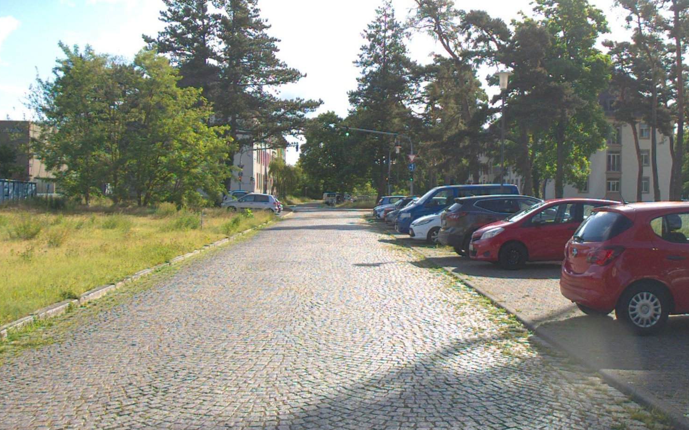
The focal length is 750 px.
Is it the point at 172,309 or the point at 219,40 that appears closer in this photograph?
the point at 172,309

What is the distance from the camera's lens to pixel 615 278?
28.0 feet

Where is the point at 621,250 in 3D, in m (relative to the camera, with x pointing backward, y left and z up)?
(-8.71, -3.26, -0.40)

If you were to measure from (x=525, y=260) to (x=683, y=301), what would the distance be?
7605mm

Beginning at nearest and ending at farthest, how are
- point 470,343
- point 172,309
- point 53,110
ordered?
point 470,343
point 172,309
point 53,110

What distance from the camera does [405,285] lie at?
41.8 feet

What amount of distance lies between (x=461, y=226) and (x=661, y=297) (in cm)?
1035

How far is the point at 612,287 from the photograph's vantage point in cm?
857

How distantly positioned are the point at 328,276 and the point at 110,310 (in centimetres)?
469

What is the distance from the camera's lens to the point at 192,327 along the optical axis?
8655 millimetres

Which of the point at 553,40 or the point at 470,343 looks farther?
the point at 553,40

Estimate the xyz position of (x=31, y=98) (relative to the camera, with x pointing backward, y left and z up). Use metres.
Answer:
(-48.06, 19.61, 6.97)

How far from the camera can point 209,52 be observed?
66566 mm

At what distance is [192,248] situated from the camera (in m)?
20.2

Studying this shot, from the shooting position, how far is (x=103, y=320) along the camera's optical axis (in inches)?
371

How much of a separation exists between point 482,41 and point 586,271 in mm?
44126

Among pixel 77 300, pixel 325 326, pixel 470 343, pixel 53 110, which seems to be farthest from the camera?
pixel 53 110

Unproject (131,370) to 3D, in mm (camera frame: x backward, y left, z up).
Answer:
(-6718, 1866, -1302)

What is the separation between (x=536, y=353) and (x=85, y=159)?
1850 inches

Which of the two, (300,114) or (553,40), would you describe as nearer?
(553,40)

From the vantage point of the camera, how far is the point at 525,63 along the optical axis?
2203 inches

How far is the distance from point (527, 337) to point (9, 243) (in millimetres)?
17191

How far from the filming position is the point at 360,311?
977 cm
